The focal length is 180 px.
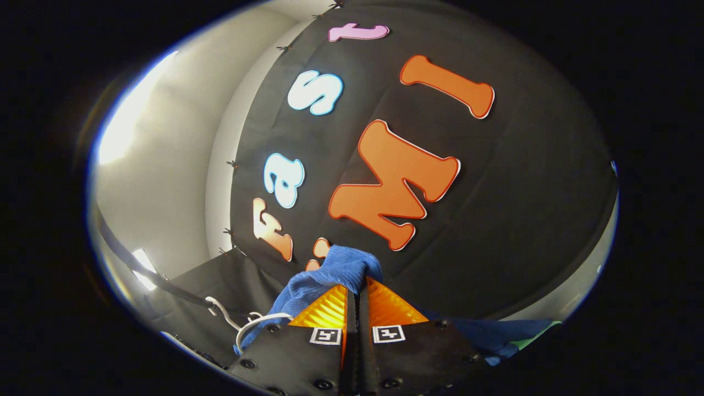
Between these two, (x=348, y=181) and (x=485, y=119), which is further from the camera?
(x=348, y=181)

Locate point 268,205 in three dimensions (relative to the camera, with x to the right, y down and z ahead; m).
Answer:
(-0.407, 0.021, 0.775)

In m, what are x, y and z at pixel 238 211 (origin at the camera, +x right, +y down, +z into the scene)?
(-0.651, 0.060, 0.844)

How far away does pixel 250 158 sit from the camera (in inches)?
30.79

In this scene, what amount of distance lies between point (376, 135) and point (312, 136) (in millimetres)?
244

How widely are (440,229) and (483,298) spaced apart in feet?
1.666

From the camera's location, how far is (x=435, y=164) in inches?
17.80

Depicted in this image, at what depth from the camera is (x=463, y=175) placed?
42.8 cm

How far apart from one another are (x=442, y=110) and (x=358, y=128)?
26.8 cm

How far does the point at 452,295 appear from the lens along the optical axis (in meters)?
0.562

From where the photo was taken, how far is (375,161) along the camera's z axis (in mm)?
521

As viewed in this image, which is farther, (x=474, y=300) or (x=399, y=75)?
(x=474, y=300)

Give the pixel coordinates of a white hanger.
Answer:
(261,318)

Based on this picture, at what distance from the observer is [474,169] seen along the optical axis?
16.04 inches

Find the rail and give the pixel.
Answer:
(143, 272)

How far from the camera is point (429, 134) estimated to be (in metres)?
0.434

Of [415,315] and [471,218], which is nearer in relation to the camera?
[415,315]

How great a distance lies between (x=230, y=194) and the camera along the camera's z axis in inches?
34.75

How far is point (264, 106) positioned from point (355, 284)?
3.158 ft

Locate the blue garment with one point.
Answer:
[336,269]
